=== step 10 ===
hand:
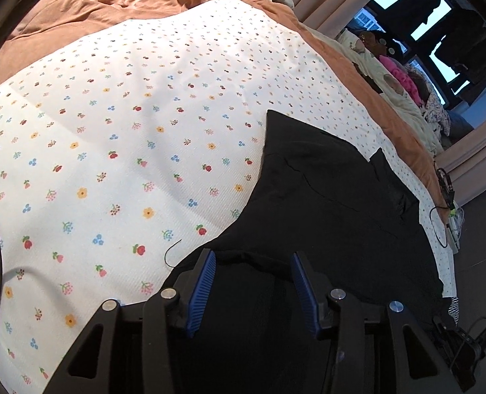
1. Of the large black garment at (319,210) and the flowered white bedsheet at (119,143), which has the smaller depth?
flowered white bedsheet
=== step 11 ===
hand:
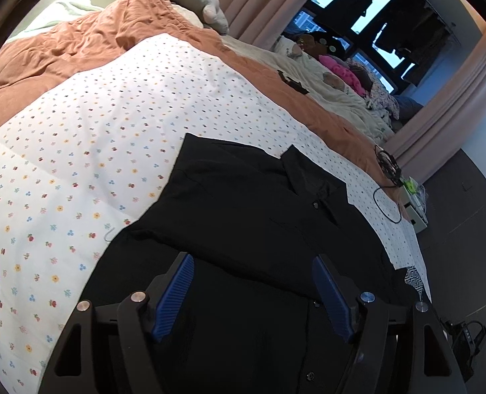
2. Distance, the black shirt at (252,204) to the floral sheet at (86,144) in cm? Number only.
25.2
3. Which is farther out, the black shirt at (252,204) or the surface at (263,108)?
surface at (263,108)
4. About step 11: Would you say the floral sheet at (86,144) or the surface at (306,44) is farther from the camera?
surface at (306,44)
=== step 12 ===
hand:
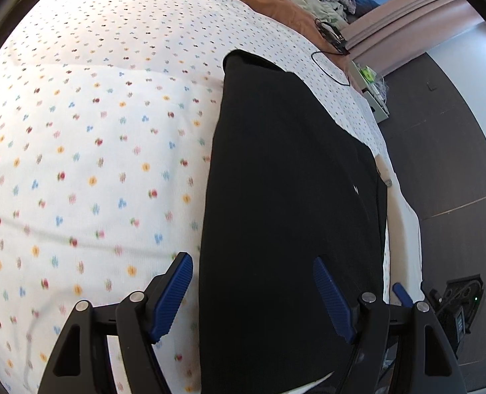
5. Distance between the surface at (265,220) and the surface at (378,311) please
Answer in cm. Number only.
10.6
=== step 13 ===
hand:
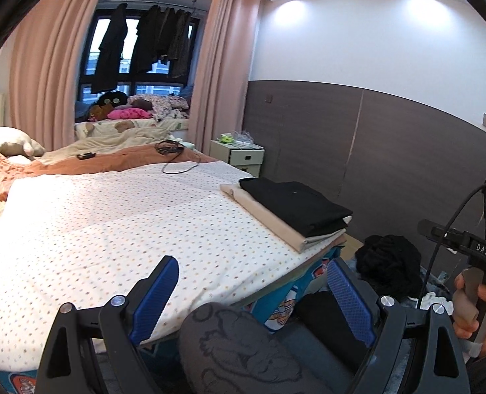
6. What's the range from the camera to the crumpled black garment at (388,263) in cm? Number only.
81.5
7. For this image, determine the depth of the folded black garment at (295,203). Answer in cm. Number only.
59.1
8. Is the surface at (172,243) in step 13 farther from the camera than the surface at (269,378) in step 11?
Yes
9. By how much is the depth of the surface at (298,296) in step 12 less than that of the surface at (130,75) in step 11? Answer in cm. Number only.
20.2
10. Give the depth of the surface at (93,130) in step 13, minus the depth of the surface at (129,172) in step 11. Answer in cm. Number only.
110.4
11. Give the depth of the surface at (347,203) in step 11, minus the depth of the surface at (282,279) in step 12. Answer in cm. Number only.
27.7
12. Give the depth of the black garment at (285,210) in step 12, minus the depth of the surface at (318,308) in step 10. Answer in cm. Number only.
10.0
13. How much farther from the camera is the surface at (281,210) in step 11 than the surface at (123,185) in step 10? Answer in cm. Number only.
18.3
